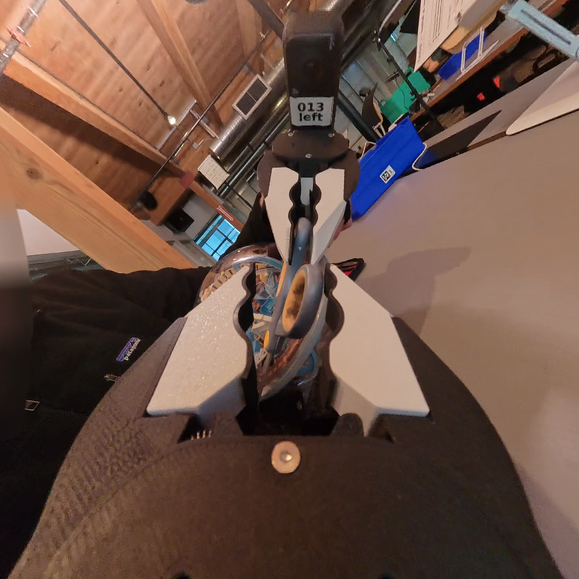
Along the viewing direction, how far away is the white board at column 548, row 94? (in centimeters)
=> It's about 36.9 cm away.
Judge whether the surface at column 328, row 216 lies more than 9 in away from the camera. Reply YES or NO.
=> NO.
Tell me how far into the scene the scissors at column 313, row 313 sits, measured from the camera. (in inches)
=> The depth is 5.2 in.
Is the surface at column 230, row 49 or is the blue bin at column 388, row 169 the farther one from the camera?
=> That would be the surface at column 230, row 49.
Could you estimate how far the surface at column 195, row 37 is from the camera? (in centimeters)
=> The camera is 327.2 cm from the surface at column 195, row 37.
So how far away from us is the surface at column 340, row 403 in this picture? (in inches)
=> The surface at column 340, row 403 sits about 2.8 in away.
